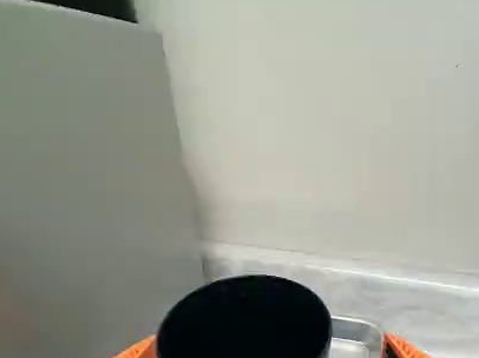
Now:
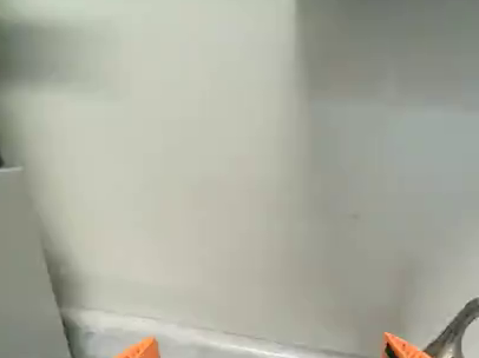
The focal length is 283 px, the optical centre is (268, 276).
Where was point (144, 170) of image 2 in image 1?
[304, 24]
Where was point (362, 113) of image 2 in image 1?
out of view
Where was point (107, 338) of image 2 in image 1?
[245, 271]
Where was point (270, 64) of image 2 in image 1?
out of view
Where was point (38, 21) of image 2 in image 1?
out of view
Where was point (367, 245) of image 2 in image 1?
out of view
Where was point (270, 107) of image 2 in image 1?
out of view
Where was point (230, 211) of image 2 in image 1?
[434, 67]
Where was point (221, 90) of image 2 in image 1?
out of view
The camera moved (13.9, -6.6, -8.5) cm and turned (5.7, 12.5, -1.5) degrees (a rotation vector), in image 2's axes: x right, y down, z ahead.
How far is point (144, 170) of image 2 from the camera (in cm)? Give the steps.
Match in image 1: (304, 24)
Lens distortion: small
With the camera's turn undone = (304, 24) rotated by (-5.7, -12.5, 1.5) degrees = (247, 72)
Shift in x = 247 - 144 = 103 px
Pixels from centre = 247 - 268 = -21 px
Depth = (focal length * move right - pixels from centre * move ahead) / shift = (283 * 13.9 - (-21) * (-8.5)) / 103 = (3933.7 - 178.5) / 103 = 3755.2 / 103 = 36.5 cm
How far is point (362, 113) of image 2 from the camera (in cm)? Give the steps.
Match in image 1: out of view, so can't triangulate
Estimated depth: about 29.6 cm
